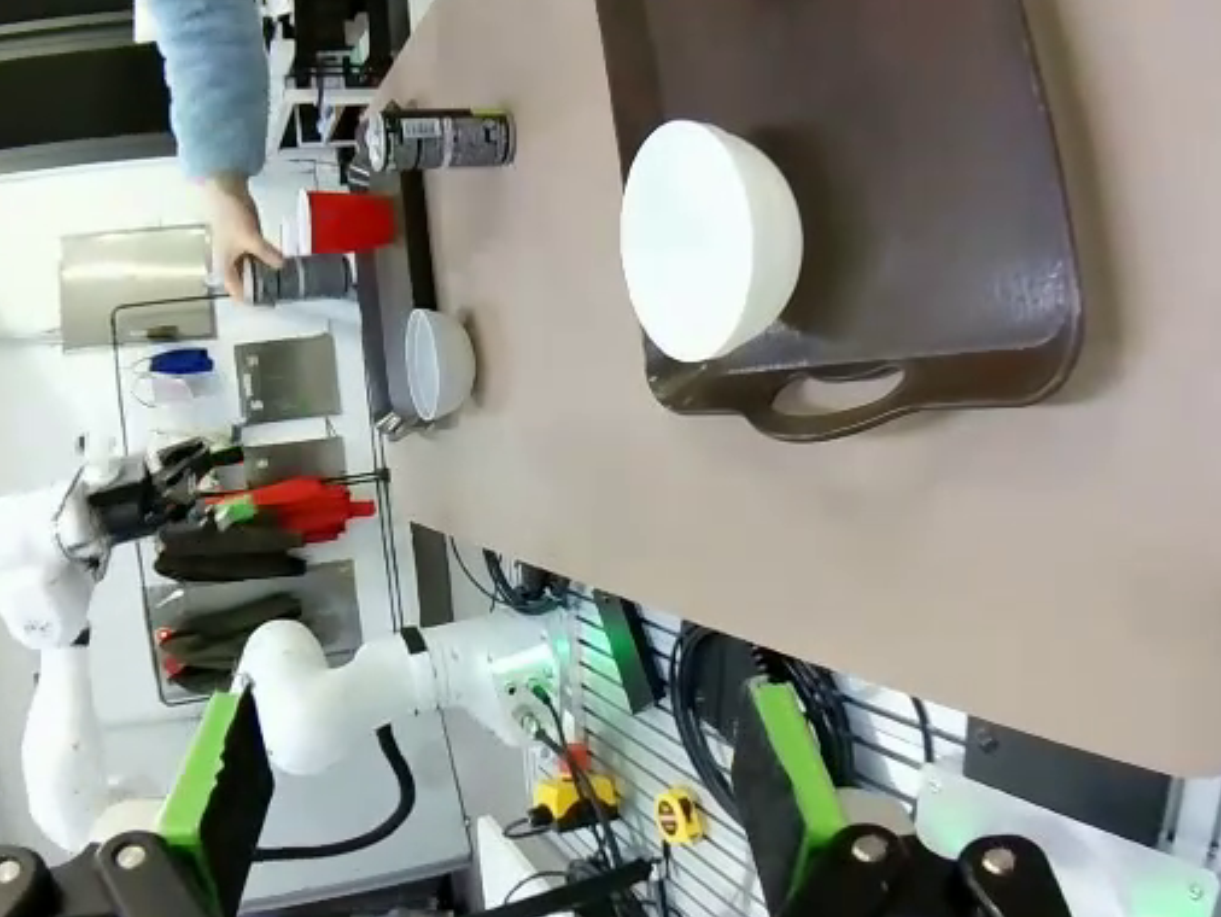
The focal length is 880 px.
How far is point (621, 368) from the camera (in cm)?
58.3
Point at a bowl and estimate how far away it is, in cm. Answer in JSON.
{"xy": [708, 211], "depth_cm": 36.8}
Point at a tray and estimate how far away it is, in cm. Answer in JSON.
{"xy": [886, 83], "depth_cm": 31.7}
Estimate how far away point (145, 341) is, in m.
4.220
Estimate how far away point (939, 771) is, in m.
0.502
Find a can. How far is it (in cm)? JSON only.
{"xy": [409, 138], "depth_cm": 66.1}
